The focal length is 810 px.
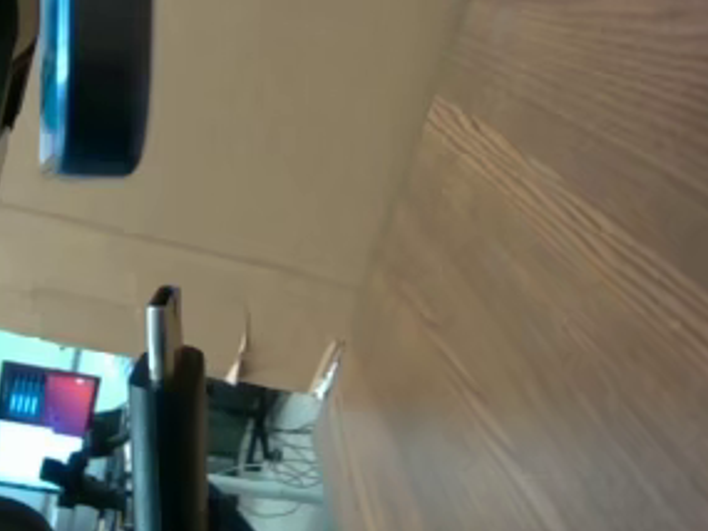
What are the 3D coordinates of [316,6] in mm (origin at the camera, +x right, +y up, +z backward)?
(-38, 252, -792)

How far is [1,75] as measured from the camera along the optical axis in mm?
227

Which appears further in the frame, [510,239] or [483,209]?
[483,209]

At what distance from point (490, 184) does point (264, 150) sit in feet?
0.87

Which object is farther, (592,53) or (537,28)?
(537,28)

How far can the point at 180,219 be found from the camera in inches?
33.74

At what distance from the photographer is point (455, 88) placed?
2.554ft

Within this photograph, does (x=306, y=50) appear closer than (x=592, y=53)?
No

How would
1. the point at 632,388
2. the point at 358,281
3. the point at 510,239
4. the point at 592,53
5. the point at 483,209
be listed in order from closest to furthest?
1. the point at 632,388
2. the point at 592,53
3. the point at 510,239
4. the point at 483,209
5. the point at 358,281

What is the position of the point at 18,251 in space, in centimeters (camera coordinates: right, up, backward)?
(-36.8, 1.6, -83.7)

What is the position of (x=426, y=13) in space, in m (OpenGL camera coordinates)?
(0.066, 0.245, -0.812)

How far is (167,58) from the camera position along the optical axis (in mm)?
786

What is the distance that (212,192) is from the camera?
850 millimetres

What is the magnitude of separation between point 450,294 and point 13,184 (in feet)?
1.52

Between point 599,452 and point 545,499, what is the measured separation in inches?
2.28

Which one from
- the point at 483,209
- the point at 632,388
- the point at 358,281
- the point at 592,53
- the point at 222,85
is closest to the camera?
the point at 632,388

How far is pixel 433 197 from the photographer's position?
777 mm

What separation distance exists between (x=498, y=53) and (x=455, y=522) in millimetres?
385

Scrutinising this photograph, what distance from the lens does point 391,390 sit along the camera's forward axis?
2.561 ft

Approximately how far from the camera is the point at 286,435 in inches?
171.06

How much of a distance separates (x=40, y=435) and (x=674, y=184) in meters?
3.37

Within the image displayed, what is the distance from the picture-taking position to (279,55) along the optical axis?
2.641ft

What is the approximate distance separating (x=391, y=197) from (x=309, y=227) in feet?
0.30
